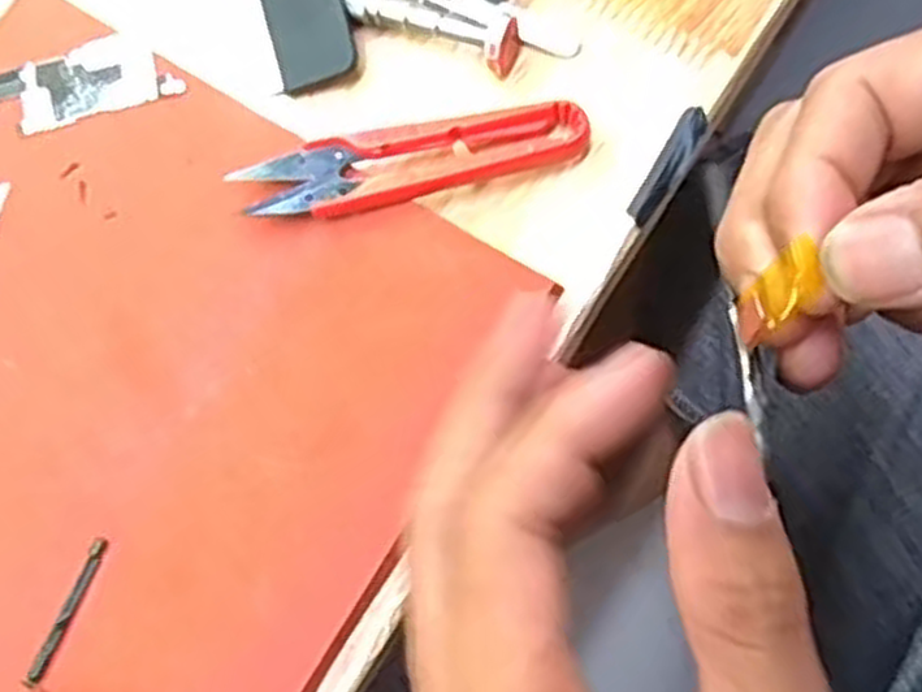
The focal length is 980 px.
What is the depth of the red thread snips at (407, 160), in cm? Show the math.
Edges: (246, 207), (590, 132)
Physical span ≈ 10.3 cm
Span in the image = √((590 - 246)² + (207 - 132)²) = 352 px
Distance from the camera = focal length × physical span / span in the image = 980 × 10.3 / 352 = 28.7 cm
